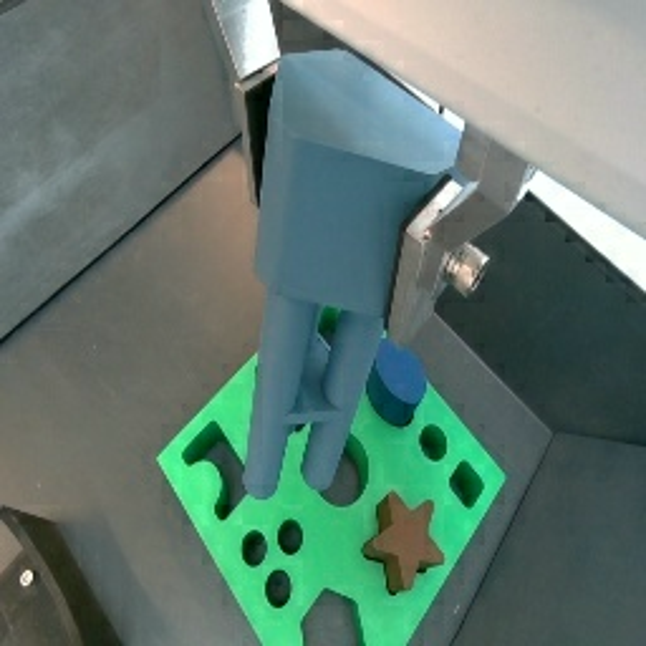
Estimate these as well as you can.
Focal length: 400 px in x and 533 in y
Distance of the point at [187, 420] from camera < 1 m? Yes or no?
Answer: yes
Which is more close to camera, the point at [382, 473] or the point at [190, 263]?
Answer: the point at [382, 473]
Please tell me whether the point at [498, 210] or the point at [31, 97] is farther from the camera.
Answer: the point at [31, 97]
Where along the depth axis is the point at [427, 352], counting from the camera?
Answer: approx. 0.462 m
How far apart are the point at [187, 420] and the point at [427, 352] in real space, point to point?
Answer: approx. 0.277 m
